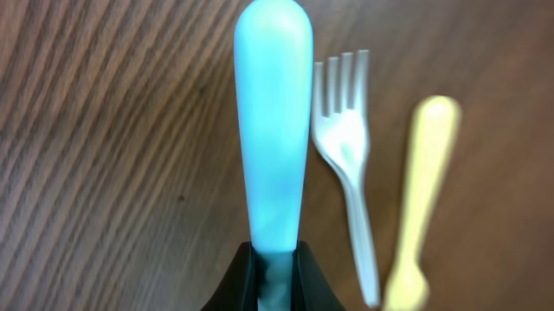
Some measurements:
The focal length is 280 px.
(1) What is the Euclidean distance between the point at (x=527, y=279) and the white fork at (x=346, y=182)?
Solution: 7.0 inches
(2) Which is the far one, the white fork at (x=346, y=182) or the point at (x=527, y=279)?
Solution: the point at (x=527, y=279)
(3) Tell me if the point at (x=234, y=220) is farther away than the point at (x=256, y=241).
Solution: yes
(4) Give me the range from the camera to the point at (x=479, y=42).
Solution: 5.6 inches
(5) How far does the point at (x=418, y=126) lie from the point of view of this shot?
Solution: 5.9 inches
